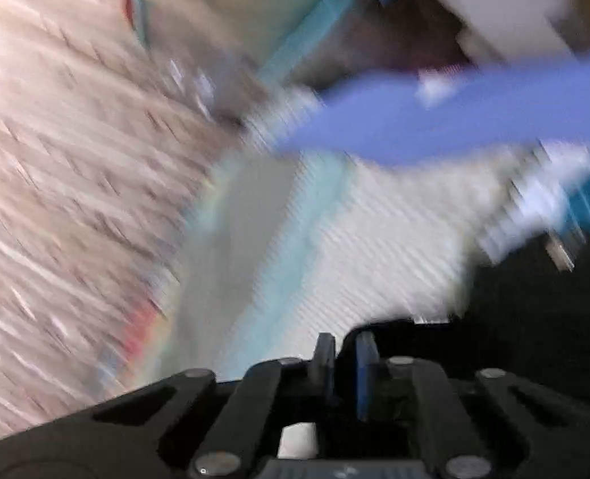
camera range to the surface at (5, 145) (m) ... 1.14
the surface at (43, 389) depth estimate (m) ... 1.22
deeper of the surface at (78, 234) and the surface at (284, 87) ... surface at (78, 234)
